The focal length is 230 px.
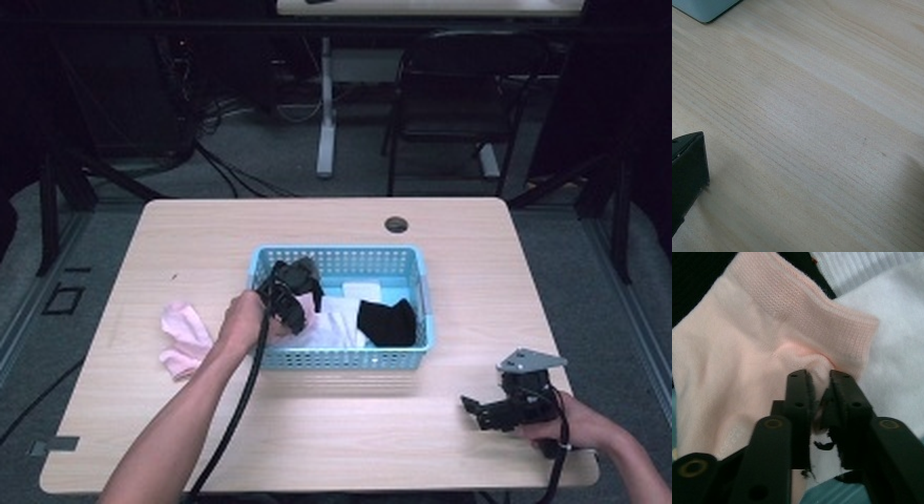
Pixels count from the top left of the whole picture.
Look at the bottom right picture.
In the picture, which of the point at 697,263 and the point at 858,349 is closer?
the point at 858,349

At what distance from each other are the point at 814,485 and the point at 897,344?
84mm

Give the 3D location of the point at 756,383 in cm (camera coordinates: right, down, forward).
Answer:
(-1.7, 0.2, 9.3)

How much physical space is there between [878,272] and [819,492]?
0.119 m

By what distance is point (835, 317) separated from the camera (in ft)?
0.259

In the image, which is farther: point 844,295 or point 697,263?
point 697,263

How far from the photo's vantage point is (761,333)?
0.298ft

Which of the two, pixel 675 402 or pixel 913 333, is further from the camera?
pixel 675 402

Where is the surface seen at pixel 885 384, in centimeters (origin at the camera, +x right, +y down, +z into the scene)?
(4.0, 0.3, 10.3)

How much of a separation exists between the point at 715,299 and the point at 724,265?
0.031m

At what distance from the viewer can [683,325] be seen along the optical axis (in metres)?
0.098

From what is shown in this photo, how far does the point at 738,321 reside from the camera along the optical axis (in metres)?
0.091

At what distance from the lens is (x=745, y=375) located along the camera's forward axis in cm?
9.7

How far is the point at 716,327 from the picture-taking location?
3.62 inches

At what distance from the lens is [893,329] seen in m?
0.095

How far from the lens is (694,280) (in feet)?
0.364
